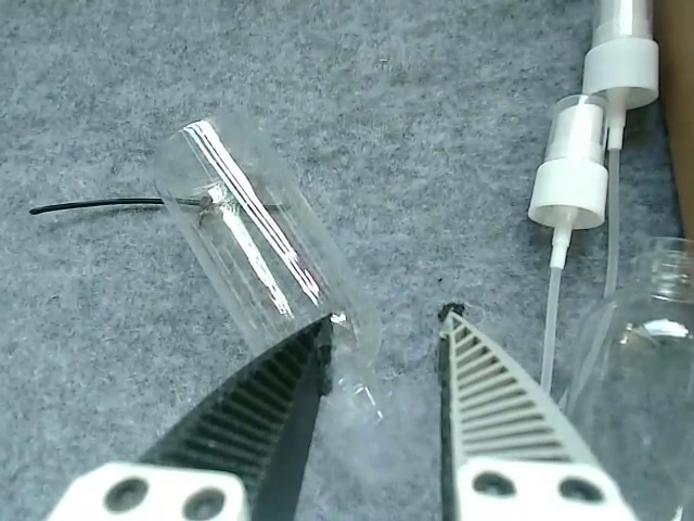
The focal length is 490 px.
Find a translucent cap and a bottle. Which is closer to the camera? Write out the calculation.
Translucent cap: at (579, 125), depth ≈ 15.9 cm
Bottle: at (273, 263), depth ≈ 18.5 cm
Comparison: 15.9 < 18.5
Closer to the camera: translucent cap
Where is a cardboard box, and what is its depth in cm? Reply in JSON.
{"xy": [683, 151], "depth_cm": 15.6}
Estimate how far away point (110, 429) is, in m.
0.19
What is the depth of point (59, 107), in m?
0.22
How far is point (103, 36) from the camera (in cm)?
22.1
